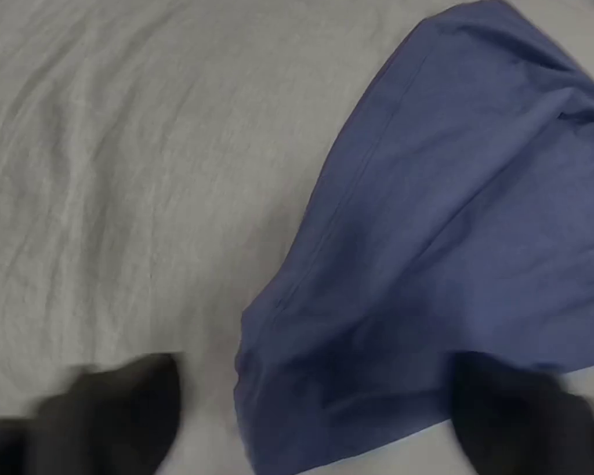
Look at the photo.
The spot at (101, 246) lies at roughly 14 centimeters from the camera.
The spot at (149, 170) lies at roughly 16 centimeters from the camera.
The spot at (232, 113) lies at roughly 18 centimeters from the camera.
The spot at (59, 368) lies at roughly 12 centimeters from the camera.
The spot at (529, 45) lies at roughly 23 centimeters from the camera.
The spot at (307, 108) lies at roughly 19 centimeters from the camera.
